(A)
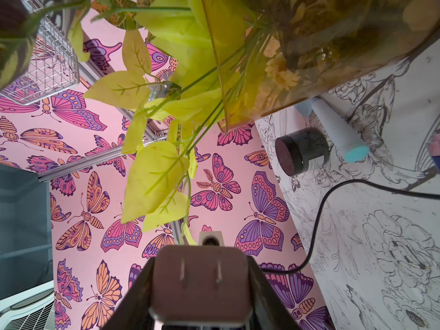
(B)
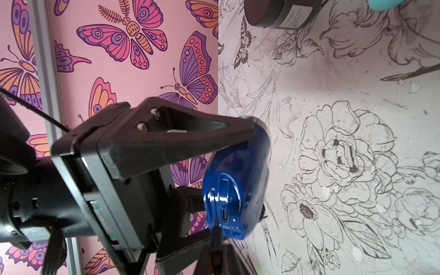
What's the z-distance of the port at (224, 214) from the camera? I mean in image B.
Roughly 0.109 metres.
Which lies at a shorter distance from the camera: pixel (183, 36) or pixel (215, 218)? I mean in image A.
Going with pixel (183, 36).
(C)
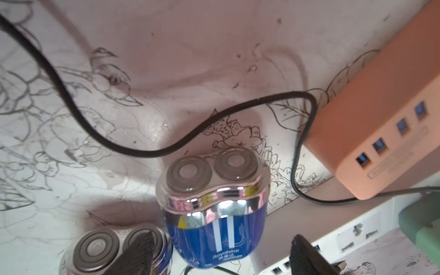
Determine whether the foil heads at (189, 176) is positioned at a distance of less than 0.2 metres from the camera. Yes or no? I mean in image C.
Yes.
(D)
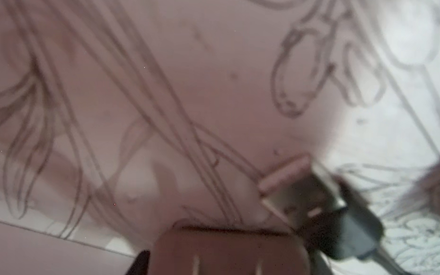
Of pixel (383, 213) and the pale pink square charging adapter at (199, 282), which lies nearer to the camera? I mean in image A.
The pale pink square charging adapter at (199, 282) sits closer.
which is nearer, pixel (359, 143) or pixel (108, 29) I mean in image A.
It's pixel (359, 143).
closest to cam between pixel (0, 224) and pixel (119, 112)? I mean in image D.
Should be pixel (119, 112).
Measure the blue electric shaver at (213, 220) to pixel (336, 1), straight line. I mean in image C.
Close to 0.109 metres.
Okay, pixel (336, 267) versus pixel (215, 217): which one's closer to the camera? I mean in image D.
It's pixel (215, 217).
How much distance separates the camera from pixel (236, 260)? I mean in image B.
The camera is 0.084 metres from pixel (236, 260).
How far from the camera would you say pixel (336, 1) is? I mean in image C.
Its depth is about 0.084 metres.
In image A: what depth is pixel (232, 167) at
The depth is 0.751 metres.
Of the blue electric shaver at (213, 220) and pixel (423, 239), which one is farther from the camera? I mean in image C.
My answer is pixel (423, 239).
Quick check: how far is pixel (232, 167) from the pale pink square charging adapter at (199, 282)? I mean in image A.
0.680 metres or so.
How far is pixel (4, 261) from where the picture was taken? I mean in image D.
Roughly 0.104 metres from the viewpoint.
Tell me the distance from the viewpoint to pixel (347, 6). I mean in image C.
Maybe 0.086 metres.
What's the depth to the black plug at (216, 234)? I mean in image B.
Approximately 0.096 metres.
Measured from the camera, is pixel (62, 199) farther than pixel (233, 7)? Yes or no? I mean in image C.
Yes.
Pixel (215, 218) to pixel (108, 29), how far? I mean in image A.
I'd say 0.611 metres.
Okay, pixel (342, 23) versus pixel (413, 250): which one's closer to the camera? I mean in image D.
Pixel (342, 23) is closer to the camera.
